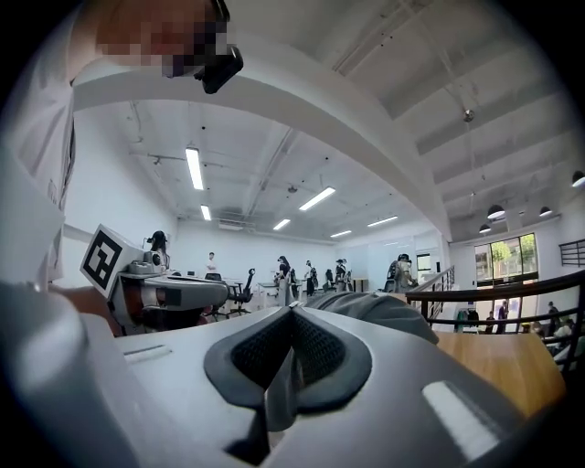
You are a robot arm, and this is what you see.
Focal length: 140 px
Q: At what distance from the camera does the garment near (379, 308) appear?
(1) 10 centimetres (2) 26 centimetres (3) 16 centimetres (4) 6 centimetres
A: 3
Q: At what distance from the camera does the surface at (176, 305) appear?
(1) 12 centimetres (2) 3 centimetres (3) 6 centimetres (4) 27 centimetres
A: 1
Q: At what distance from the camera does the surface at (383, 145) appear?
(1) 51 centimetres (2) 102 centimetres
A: 2
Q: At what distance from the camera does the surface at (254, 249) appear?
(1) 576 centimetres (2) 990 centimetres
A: 1
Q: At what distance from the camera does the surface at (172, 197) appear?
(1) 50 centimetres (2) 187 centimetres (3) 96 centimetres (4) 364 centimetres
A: 4
